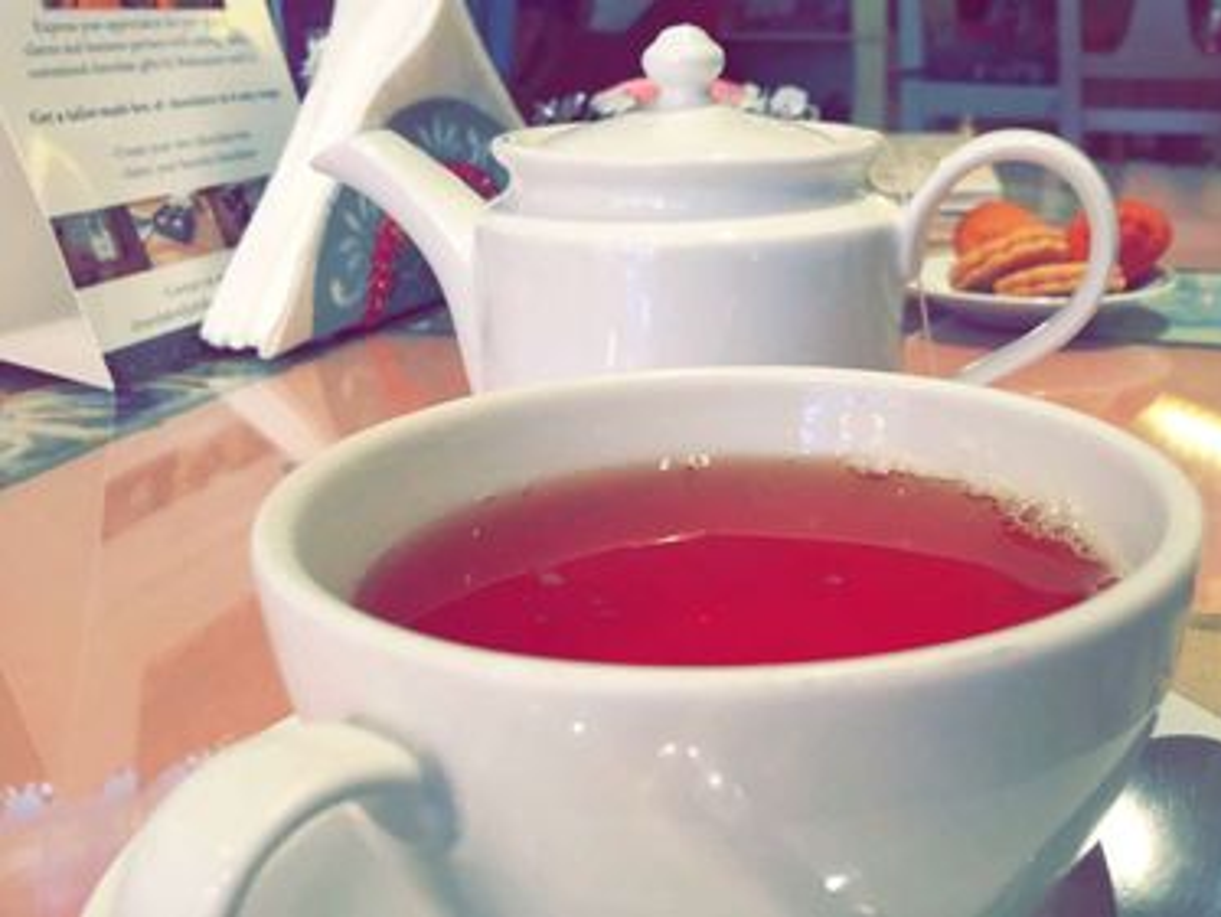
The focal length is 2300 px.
the teapot lid at <687, 132> camera depth (centimetres)	59
the orange cookie at <1052, 282> size along longest axis (centimetres)	5
lens-to-white teapot at <693, 236> distance (centimetres)	57
real-world larger the white teapot at <693, 236>/the teapot lid at <687, 132>	white teapot
